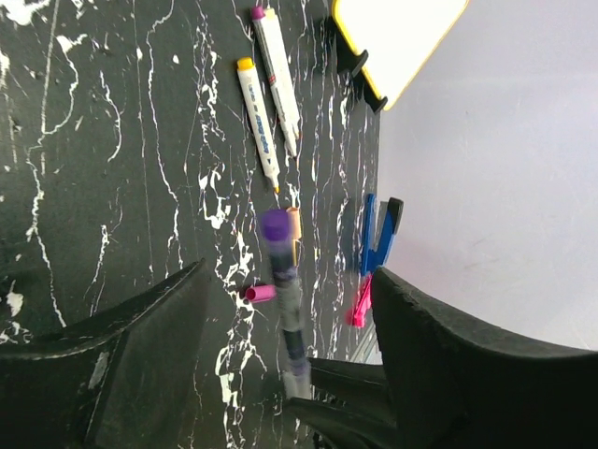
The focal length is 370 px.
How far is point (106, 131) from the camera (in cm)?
17.0
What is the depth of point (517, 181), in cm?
66.2
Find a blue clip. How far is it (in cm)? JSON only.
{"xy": [372, 259], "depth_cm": 66.4}
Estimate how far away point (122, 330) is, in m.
0.080
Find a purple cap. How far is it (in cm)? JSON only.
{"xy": [275, 220], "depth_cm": 10.9}
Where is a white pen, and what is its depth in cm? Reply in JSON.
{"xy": [246, 67], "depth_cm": 25.7}
